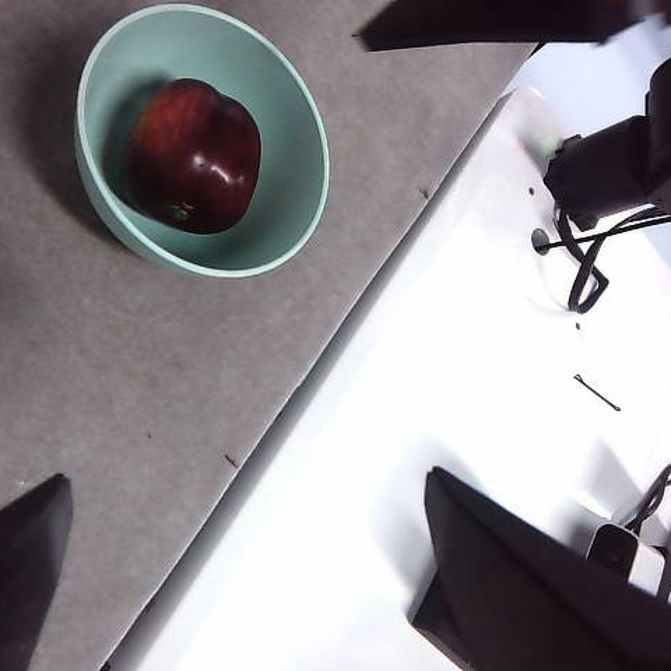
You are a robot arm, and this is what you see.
Operator: Suppose you drive the end effector forward by 30 cm. Would you still come up short of the bowl near (164, 42)?
Robot: no
Operator: Q: lateral offset of the bowl near (164, 42) from the end effector's fingertips.
Robot: left 4.1 cm
Operator: Please tell me if, in the camera image, the end effector must shift up or down to be aimed at the bowl near (164, 42).
Robot: up
